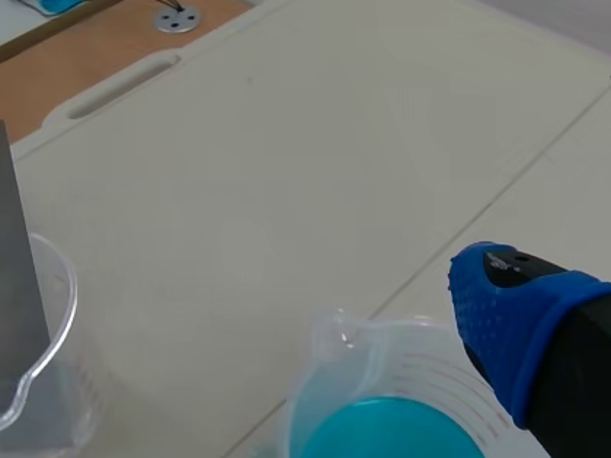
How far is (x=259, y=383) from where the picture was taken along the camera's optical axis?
281 mm

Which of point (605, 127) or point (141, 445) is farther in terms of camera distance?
point (605, 127)

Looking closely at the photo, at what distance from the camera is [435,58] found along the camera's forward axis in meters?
0.439

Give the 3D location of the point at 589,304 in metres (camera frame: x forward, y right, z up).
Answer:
(0.086, 0.042, -0.011)

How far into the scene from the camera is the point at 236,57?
0.445 metres

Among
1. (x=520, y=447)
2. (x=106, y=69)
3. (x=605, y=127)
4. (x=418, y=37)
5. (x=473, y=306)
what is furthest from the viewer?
(x=106, y=69)

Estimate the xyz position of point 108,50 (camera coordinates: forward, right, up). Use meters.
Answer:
(0.842, -0.295, 0.268)

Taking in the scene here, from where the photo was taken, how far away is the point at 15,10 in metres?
0.893

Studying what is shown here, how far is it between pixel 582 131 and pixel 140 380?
0.319 metres

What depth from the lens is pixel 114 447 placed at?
26.2cm

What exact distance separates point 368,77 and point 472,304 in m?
0.343

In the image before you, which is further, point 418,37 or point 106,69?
point 106,69

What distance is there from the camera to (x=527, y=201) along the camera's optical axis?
351mm

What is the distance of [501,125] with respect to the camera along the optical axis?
392mm

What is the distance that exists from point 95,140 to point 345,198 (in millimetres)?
178

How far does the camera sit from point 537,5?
601 mm

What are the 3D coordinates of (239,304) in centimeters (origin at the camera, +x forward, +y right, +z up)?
(31.0, -3.6, -4.2)

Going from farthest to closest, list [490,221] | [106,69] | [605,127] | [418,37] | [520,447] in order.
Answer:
[106,69] → [418,37] → [605,127] → [490,221] → [520,447]

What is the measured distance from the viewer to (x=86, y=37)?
0.862m

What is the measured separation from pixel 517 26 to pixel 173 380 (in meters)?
0.379

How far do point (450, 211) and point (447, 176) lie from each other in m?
0.028

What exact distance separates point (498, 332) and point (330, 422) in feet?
0.492

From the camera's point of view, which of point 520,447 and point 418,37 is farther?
point 418,37
